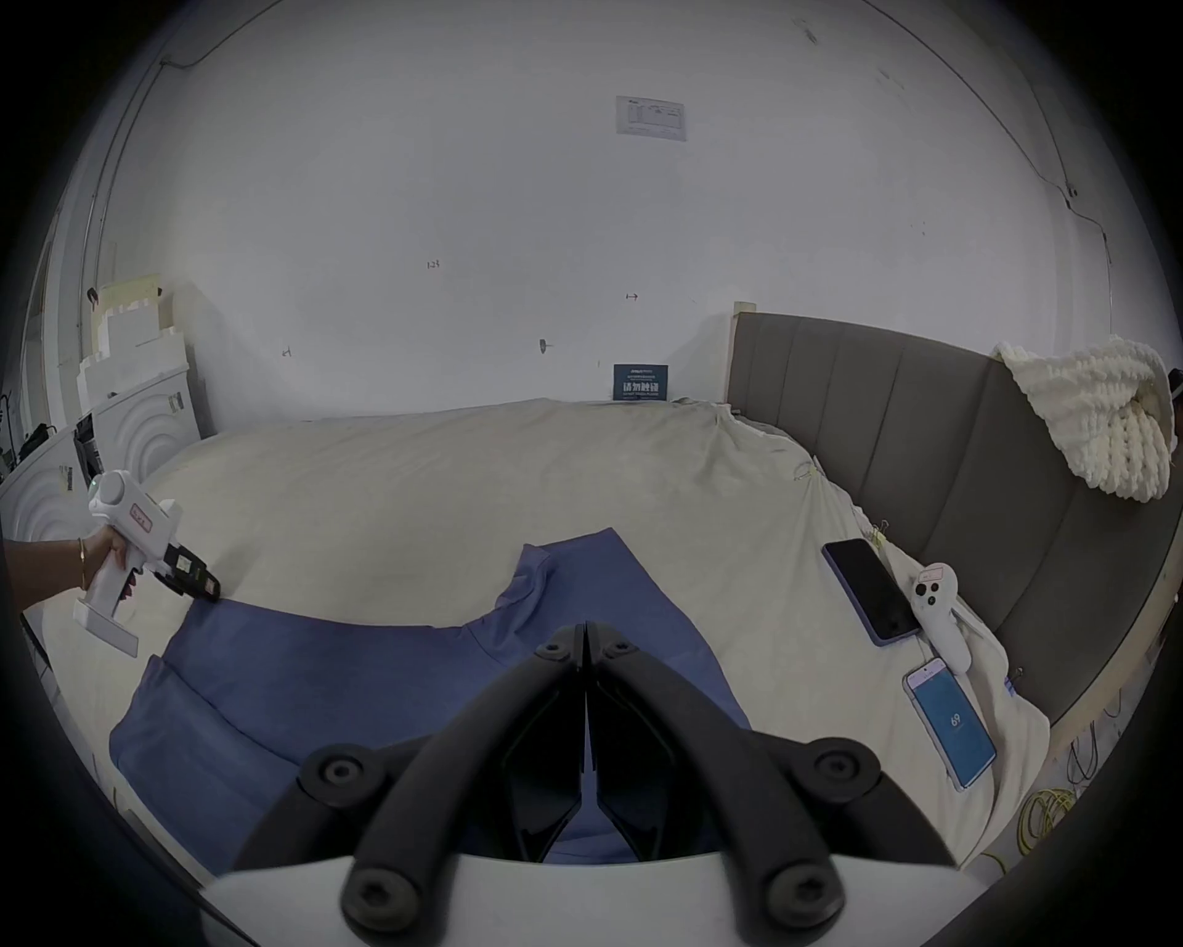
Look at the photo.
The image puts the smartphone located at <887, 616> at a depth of 11.1 in.
